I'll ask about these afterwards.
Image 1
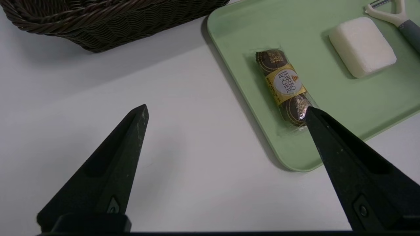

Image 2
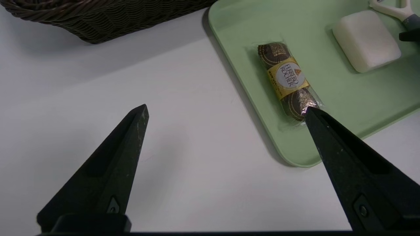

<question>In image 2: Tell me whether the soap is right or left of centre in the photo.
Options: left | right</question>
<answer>right</answer>
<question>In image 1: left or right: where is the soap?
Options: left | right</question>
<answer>right</answer>
